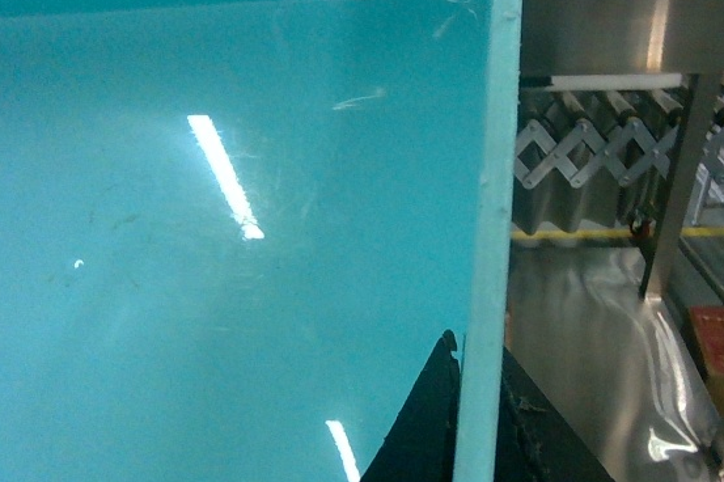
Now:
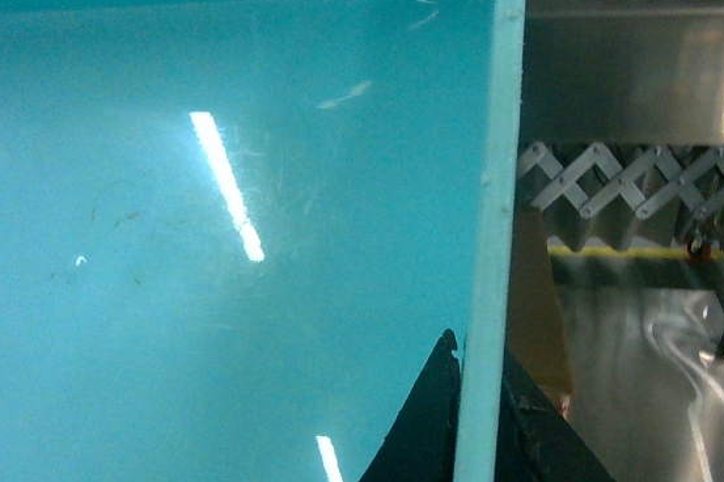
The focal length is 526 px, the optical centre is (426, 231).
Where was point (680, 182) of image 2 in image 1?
[605, 154]
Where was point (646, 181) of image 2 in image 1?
[577, 155]
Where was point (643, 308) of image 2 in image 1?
[582, 265]
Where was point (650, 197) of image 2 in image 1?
[581, 168]
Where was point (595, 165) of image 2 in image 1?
[533, 142]
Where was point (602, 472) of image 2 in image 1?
on the gripper
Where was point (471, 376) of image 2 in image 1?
on the gripper
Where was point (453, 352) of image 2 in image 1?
on the gripper
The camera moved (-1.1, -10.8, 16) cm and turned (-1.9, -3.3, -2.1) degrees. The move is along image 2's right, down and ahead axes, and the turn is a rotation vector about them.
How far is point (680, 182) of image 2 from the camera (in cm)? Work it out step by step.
In image 1: (605, 154)
Lens distortion: small
With the camera's turn undone = (605, 154) rotated by (1.9, 3.3, 2.1) degrees = (644, 142)
Disparity in y = 142 - 182 = -40 px
Pixels from centre = 142 - 231 = -89 px
Depth = (focal length * move down - pixels from centre * move ahead) / disparity = (526 * (-10.8) - (-89) * 16) / (-40) = (-5680.8 - (-1424)) / (-40) = -4256.8 / (-40) = 106.4 cm
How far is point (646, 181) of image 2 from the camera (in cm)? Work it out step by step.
In image 1: (577, 155)
Lens distortion: small
With the camera's turn undone = (577, 155) rotated by (1.9, 3.3, 2.1) degrees = (614, 142)
Disparity in y = 142 - 181 = -39 px
Pixels from centre = 142 - 231 = -89 px
Depth = (focal length * move down - pixels from centre * move ahead) / disparity = (526 * (-10.8) - (-89) * 16) / (-39) = (-5680.8 - (-1424)) / (-39) = -4256.8 / (-39) = 109.1 cm
